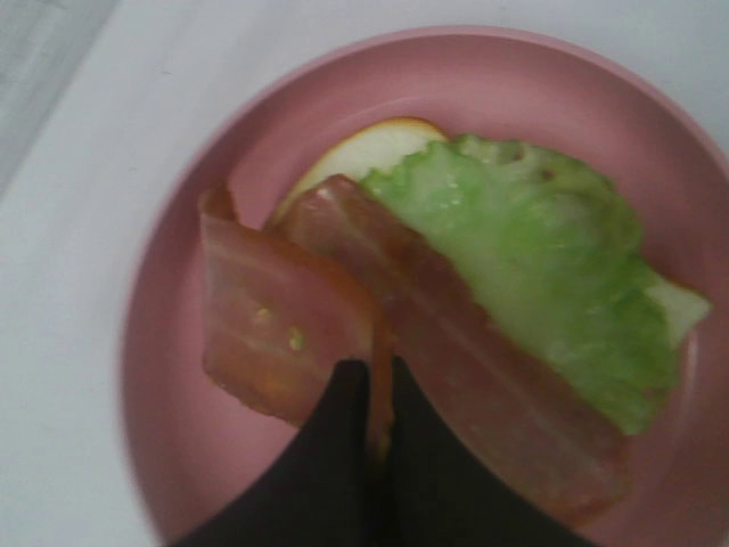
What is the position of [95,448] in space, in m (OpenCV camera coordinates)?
(-0.099, 0.071, 0.211)

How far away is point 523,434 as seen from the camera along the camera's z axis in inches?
6.71

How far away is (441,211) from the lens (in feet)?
0.595

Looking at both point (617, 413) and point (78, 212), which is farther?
point (78, 212)

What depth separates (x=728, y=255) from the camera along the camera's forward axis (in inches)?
7.15

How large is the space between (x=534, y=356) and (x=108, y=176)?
16.6cm

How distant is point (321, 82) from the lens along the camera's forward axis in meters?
0.193

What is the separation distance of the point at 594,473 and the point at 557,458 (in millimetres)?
11

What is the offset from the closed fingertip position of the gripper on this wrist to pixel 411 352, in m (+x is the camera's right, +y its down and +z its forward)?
(0.014, -0.002, 0.048)

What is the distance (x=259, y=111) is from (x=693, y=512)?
0.187 metres

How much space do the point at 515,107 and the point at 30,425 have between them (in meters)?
0.211

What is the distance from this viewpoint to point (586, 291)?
176mm

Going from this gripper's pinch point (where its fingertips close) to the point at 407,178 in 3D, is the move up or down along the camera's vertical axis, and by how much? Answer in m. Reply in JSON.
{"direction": "up", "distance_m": 0.055}

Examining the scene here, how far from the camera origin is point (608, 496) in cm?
16.9

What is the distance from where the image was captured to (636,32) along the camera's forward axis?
0.683 ft

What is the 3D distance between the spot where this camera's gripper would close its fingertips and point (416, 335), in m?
0.051

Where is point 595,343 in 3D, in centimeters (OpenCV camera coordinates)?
(7.0, 2.7, 17.3)

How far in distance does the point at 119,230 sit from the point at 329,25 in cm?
11.0

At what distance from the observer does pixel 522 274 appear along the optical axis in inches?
7.05

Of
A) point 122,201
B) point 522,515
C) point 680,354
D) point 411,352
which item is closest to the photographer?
point 522,515

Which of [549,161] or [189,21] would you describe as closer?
[549,161]

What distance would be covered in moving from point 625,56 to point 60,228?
21.8cm

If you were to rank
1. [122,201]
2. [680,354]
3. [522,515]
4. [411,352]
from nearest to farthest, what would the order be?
[522,515] → [411,352] → [680,354] → [122,201]

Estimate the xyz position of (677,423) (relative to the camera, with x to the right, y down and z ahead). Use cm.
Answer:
(10.4, 5.7, 19.2)

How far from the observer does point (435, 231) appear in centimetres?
18.2

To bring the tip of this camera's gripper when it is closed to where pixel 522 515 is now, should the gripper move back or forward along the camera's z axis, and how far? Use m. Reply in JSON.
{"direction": "back", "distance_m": 0.053}

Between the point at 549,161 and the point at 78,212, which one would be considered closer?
the point at 549,161
